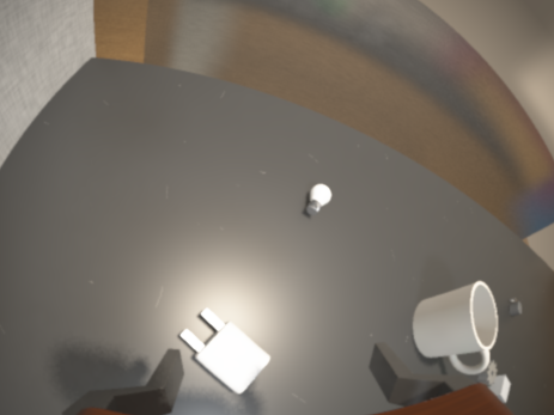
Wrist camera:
the cube depth from viewpoint = 0.228m.
the plug depth from viewpoint = 0.174m.
the gear depth from viewpoint = 0.243m.
the mug depth from viewpoint = 0.198m.
the bulb depth from viewpoint = 0.256m.
the point at column 139, row 190 depth from viewpoint = 0.221m.
